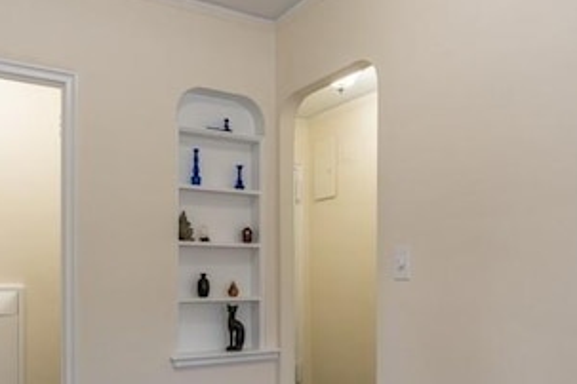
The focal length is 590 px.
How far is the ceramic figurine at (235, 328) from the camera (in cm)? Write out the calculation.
Edges: (236, 305), (235, 352)
True size ≈ 26.5 cm
Apparent size = √((236 - 235)² + (352 - 305)²) = 47 px
Distance from the camera = focal length · true size / apparent size = 590 · 26.5 / 47 = 332.7 cm
